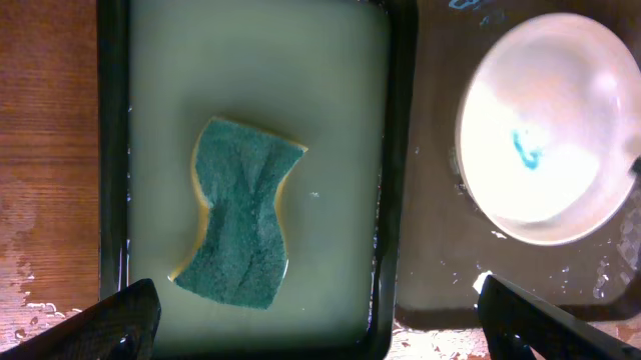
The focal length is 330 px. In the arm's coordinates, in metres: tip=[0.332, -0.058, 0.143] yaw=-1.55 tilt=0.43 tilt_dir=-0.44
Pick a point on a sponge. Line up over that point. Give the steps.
Sponge: pixel (241, 214)
Where the gripper would land: (280, 212)
Error right in the image ≈ -0.026 m
Error up in the image ≈ 0.002 m
Image right, in the arm's axes = (cos(yaw), sin(yaw)) = (cos(-1.55), sin(-1.55)) = (0.021, -1.000)
Image up, in the arm's axes = (-sin(yaw), cos(yaw)) = (1.000, 0.021)
Move = error right × image right + error up × image up = -0.026 × (0.021, -1.000) + 0.002 × (1.000, 0.021) = (0.001, 0.026) m
New position = tip + move = (0.332, -0.058) + (0.001, 0.026) = (0.333, -0.032) m
Length of the move = √(0.001² + 0.026²) = 0.026 m
Lined up before the move (within 0.02 m)? 0.026 ≥ 0.02, so no
